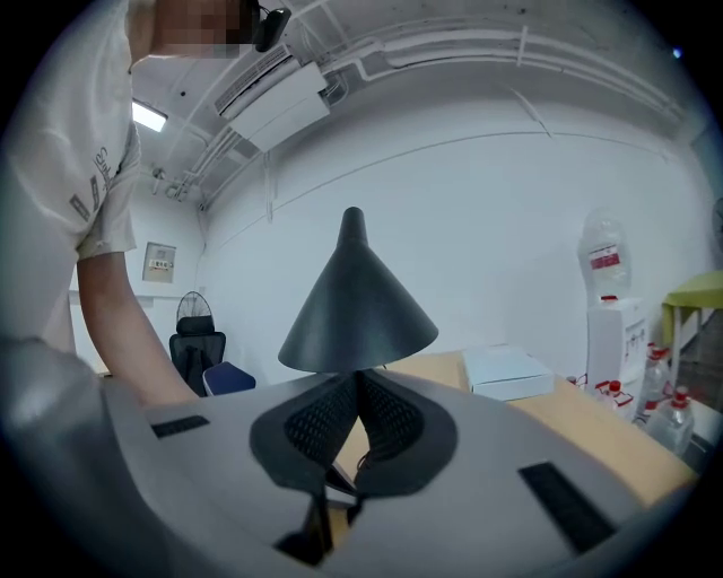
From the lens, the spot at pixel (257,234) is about 161.8 centimeters away.
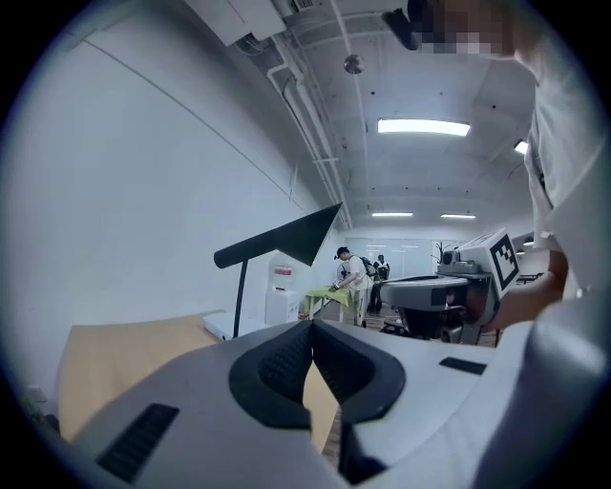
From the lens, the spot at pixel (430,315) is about 13.8 centimeters away.
